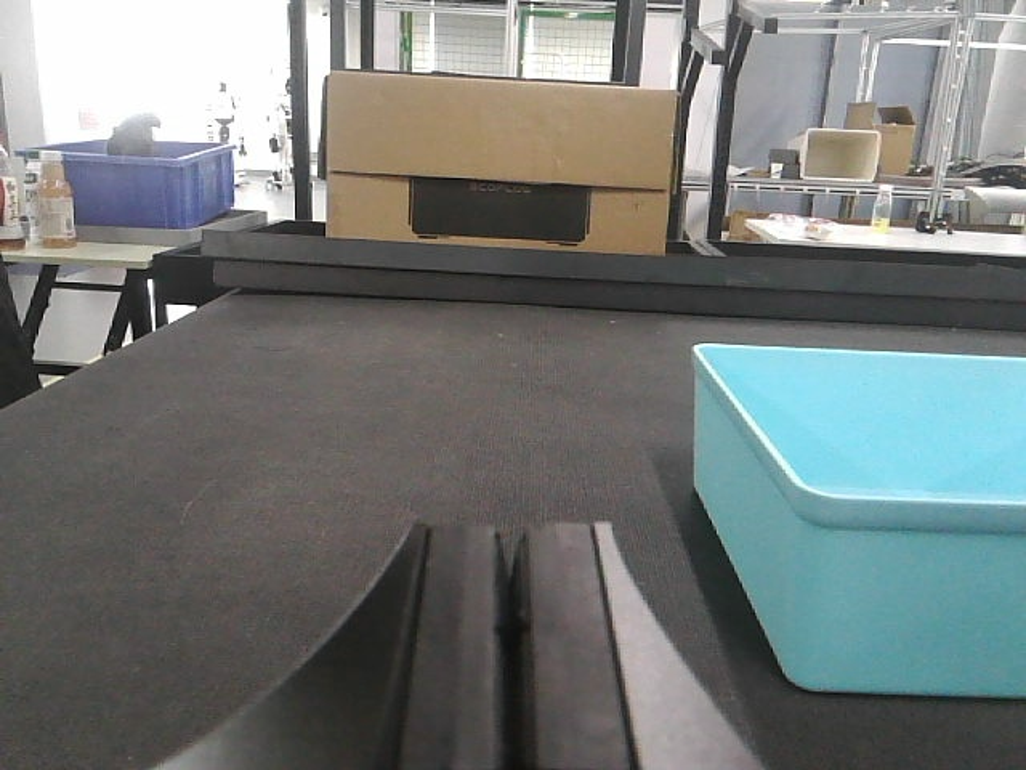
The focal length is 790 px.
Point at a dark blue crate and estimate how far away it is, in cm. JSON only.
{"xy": [143, 180], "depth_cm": 177.6}
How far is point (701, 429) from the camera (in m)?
0.515
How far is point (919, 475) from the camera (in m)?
0.552
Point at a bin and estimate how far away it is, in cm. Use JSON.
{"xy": [876, 498], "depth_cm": 32.0}
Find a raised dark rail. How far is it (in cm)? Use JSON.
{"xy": [643, 265], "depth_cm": 105.7}
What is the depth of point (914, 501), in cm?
31.8
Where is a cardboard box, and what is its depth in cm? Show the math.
Location: (500, 159)
Opposite edges: (328, 153), (672, 172)
Apparent size = sqrt((672 - 328)**2 + (172 - 153)**2) = 345 px
Actual size ~ 46.9 cm
Distance = focal length * actual size / apparent size = 790 * 46.9 / 345 = 107.4 cm
